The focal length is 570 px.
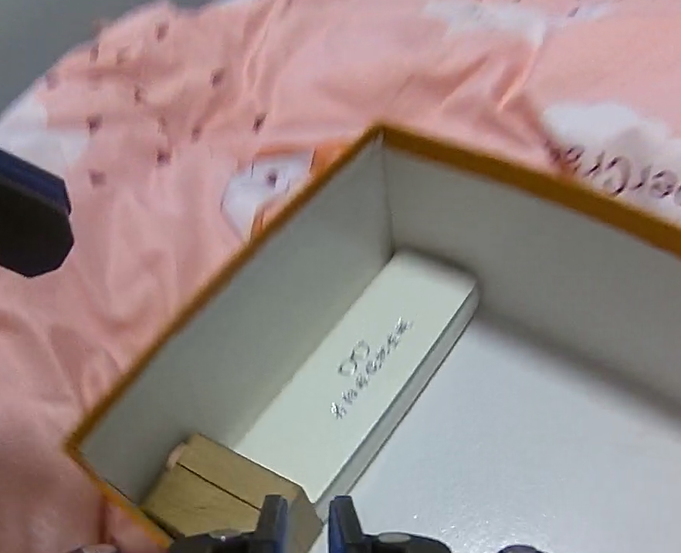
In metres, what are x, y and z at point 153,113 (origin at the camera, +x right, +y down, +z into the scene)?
(-0.160, -0.147, 0.476)

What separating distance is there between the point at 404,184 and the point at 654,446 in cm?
19.4

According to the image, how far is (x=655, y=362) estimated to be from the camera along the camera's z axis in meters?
0.286

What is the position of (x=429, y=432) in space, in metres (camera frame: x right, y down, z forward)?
(0.047, 0.080, 0.290)

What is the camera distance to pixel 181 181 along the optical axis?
0.408 m

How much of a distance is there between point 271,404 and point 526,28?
0.424 metres

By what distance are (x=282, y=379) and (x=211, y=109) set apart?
31.5cm

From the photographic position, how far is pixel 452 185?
0.293 meters

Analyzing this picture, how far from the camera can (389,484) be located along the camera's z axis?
0.273 metres

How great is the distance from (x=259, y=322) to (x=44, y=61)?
125.3 cm

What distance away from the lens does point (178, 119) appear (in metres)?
0.489

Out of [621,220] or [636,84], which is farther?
[636,84]

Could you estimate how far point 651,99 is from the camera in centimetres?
36.6

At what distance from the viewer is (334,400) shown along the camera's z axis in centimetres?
28.4

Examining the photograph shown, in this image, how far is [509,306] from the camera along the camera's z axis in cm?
32.5

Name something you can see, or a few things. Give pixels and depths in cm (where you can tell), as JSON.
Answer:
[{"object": "long white case", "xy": [372, 370], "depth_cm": 29.4}, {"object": "bedspread", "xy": [395, 31], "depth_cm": 52.0}, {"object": "open orange box", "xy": [611, 204]}, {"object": "small cardboard box", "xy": [218, 493]}]

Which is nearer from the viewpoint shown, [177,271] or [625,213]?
[625,213]

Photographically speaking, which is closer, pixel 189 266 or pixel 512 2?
pixel 189 266
